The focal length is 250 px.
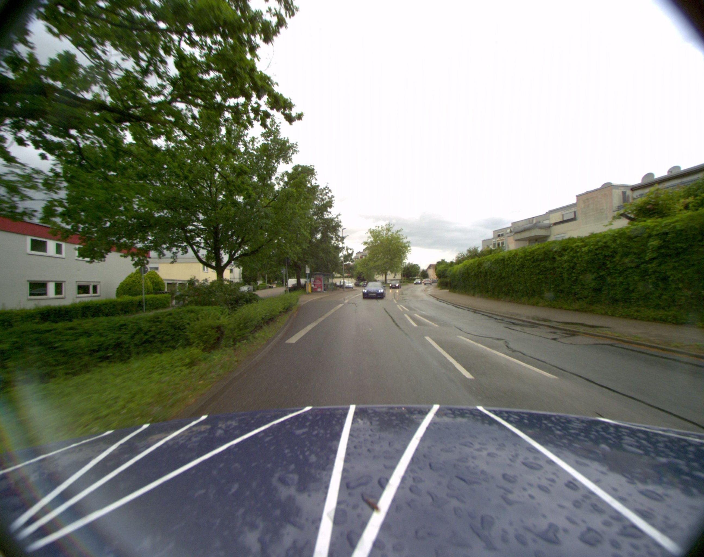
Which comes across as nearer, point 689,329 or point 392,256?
point 689,329

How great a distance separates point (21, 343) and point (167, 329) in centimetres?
196

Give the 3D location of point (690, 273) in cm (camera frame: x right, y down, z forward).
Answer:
(937, -21, 688)

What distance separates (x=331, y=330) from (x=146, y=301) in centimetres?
1638

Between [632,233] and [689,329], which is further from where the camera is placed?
[632,233]

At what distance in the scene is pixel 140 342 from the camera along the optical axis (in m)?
4.37

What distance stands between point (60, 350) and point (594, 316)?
1496 centimetres

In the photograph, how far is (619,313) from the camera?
28.4 feet

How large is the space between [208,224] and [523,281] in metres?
16.7

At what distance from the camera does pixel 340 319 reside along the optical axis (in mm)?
10526

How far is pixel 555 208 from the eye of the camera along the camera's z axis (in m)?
28.0

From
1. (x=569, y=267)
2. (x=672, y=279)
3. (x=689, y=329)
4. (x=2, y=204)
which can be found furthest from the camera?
(x=569, y=267)

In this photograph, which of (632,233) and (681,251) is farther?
(632,233)

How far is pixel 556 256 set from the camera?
37.0ft

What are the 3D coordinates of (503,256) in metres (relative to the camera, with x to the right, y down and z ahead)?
(9.28, -1.54, 15.28)

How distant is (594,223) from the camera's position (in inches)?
883

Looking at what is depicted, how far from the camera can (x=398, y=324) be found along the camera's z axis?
925cm

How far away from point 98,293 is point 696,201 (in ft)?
123

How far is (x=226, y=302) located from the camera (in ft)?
30.5

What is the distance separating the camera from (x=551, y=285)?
39.2ft

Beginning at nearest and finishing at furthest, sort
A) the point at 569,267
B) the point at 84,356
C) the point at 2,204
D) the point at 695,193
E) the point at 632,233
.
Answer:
the point at 2,204 → the point at 84,356 → the point at 632,233 → the point at 569,267 → the point at 695,193

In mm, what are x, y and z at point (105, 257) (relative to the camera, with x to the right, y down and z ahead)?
(-9566, -919, 9541)

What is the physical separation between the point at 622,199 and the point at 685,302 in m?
20.9
